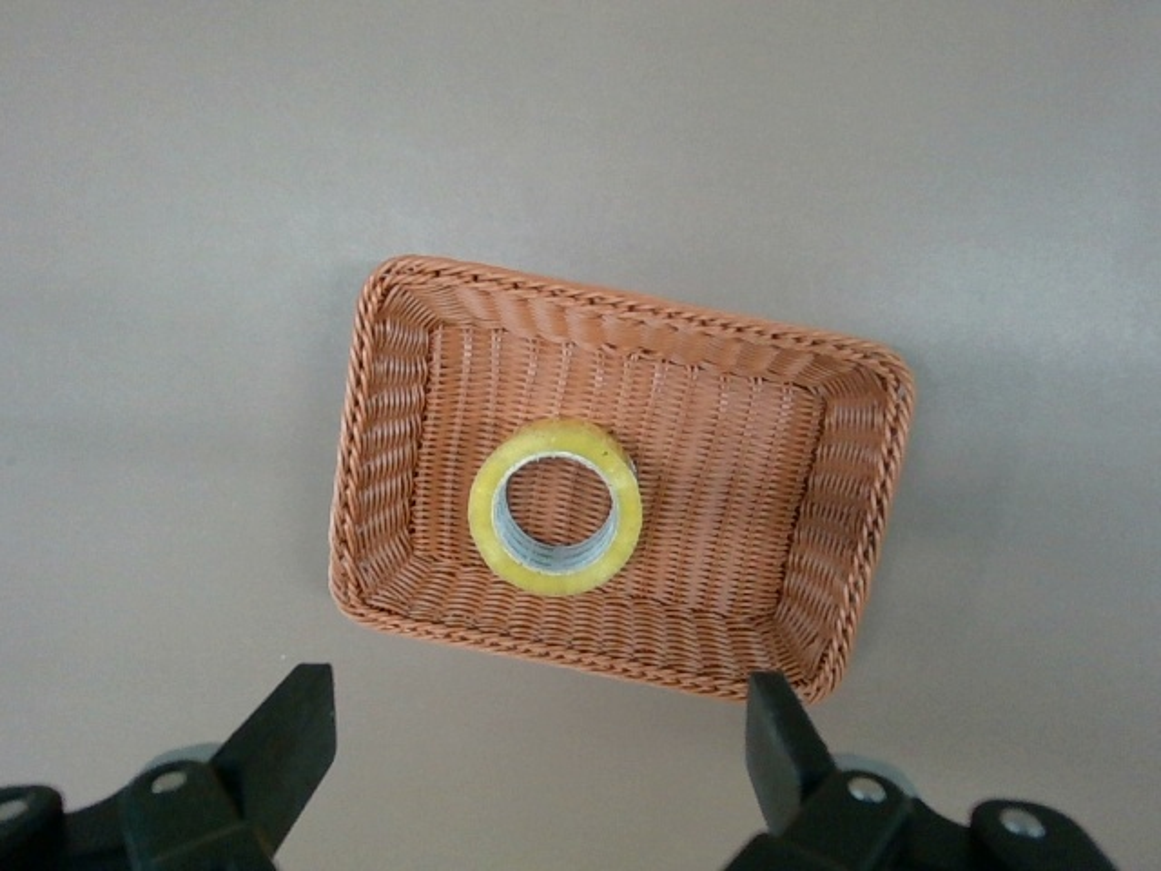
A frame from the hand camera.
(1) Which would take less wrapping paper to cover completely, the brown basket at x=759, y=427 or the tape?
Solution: the tape
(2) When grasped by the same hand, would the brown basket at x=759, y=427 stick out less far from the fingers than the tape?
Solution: no
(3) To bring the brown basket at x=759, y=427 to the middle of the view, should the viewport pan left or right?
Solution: right
